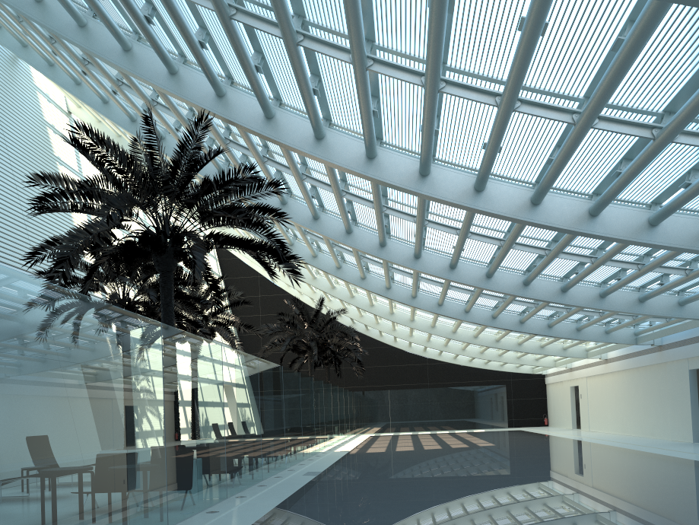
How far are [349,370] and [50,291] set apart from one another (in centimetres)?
3650

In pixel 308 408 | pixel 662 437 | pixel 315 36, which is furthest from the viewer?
pixel 662 437

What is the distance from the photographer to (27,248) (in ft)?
63.2

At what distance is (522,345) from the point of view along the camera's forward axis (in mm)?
28755

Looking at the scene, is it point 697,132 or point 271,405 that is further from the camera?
point 271,405

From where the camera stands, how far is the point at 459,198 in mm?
11519

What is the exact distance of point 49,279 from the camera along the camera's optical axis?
37.1 feet

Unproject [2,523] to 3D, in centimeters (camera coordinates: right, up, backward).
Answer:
(-264, -196, -474)

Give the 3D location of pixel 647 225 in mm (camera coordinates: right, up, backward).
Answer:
(4856, 571, -11155)

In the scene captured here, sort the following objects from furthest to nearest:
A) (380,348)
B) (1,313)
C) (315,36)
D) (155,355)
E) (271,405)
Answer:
1. (380,348)
2. (271,405)
3. (315,36)
4. (155,355)
5. (1,313)

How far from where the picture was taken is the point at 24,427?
521 cm

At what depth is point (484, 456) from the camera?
18261 mm

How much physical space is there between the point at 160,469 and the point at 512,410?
116 ft

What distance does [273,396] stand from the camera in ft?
50.5

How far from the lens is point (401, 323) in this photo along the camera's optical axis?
29.4 metres

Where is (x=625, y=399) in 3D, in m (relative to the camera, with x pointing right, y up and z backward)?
(11.06, -5.41, -26.10)

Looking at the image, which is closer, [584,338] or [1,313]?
[1,313]

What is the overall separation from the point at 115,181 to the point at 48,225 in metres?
11.5

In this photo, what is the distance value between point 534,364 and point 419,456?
16.9 meters

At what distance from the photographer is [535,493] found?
10212 mm

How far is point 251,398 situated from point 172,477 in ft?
15.8

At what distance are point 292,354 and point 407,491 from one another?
31.6 meters

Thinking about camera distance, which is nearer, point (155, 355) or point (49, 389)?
point (49, 389)
